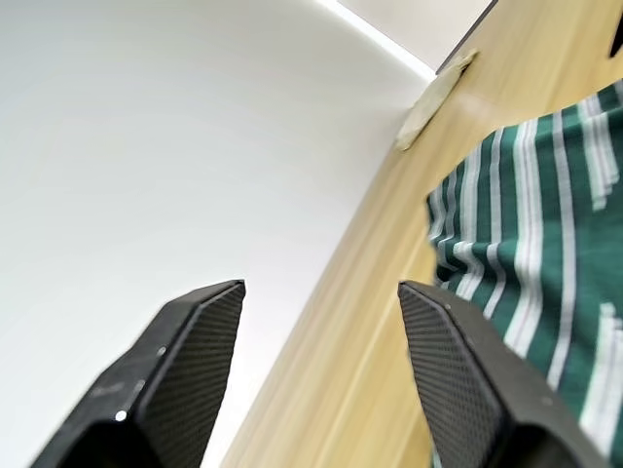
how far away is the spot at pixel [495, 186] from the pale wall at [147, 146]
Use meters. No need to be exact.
0.71 m
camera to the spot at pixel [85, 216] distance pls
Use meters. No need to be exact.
0.61 m
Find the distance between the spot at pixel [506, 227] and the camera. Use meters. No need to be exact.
0.21 m
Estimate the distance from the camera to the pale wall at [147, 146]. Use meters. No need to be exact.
0.67 m
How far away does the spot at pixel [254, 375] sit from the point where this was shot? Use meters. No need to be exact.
0.66 m
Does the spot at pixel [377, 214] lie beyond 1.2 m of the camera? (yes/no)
No
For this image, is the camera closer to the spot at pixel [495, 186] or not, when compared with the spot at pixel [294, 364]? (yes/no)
Yes
